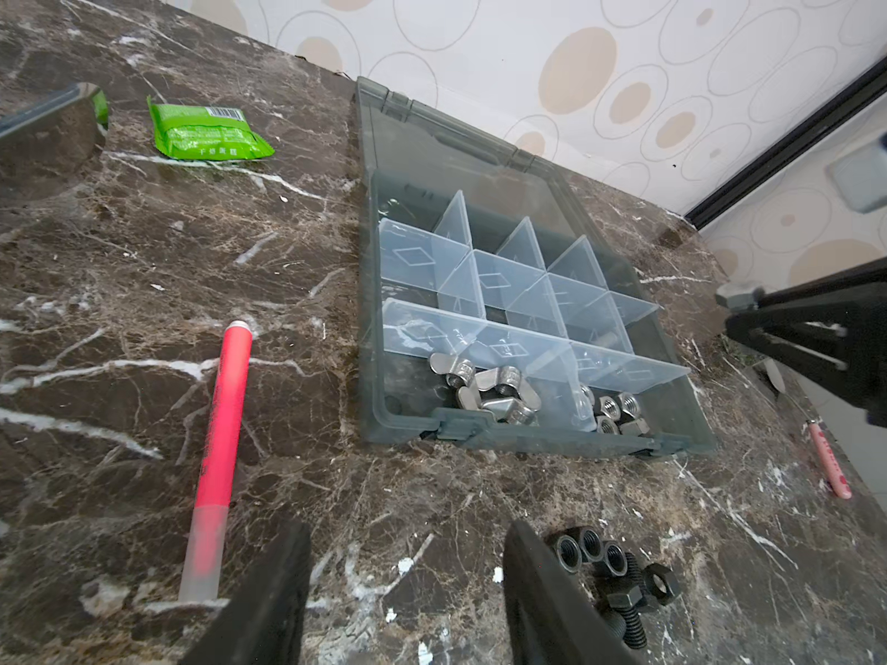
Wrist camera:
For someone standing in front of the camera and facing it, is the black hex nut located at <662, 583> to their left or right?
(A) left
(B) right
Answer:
A
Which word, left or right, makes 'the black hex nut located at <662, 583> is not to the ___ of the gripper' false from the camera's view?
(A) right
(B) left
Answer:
A
